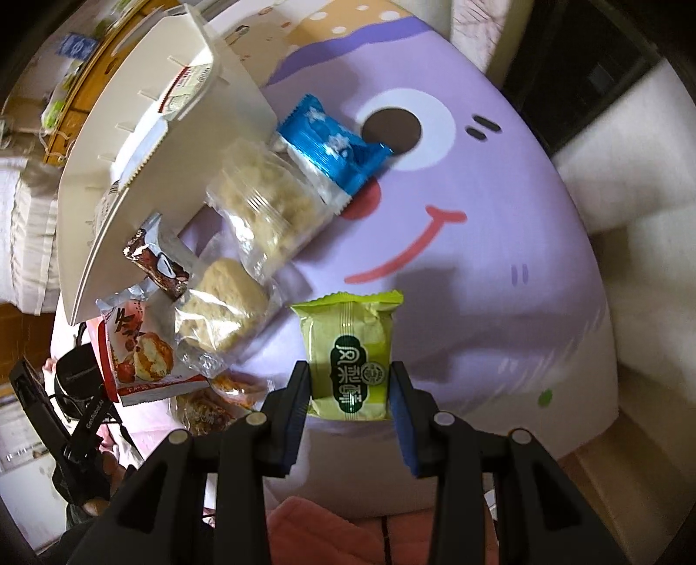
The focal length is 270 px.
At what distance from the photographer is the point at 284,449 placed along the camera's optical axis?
6.9 centimetres

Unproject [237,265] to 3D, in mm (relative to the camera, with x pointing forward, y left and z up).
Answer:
(161, 72, 22)

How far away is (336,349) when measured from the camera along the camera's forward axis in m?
0.114

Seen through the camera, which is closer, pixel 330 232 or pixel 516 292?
pixel 516 292

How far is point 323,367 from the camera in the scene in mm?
115

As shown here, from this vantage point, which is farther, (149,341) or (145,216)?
(149,341)

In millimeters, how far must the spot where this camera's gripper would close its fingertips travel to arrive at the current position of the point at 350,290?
56

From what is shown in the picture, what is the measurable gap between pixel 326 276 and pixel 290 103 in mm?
142

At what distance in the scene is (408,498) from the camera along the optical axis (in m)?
0.176

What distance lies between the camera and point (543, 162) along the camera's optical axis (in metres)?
0.121

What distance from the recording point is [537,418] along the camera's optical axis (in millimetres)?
141

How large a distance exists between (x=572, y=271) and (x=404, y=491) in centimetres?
20.9

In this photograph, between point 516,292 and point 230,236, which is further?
point 230,236

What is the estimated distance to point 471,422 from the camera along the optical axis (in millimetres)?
155

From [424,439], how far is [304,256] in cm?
13.5

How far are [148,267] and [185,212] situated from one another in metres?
0.051

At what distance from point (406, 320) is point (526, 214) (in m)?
0.102

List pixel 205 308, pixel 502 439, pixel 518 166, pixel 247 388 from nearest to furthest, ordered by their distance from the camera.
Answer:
pixel 502 439 → pixel 518 166 → pixel 205 308 → pixel 247 388

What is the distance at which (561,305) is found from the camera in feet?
0.426

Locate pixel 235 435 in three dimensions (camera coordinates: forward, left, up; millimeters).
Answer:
(68, 34, -41)

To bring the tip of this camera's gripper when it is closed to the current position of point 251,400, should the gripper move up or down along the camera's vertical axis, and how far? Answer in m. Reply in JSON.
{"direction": "down", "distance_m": 0.041}

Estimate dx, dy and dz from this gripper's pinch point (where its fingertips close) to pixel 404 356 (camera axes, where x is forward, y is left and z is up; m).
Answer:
(0.034, -0.034, 0.000)

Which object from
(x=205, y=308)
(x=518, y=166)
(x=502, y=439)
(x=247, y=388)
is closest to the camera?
(x=502, y=439)

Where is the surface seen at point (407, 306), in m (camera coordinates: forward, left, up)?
(0.159, -0.036, -0.004)

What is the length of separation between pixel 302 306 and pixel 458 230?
0.100 metres

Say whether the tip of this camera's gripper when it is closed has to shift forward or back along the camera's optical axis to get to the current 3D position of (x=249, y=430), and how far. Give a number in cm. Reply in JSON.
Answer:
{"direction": "back", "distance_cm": 5.8}

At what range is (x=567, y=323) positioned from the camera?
0.129 meters
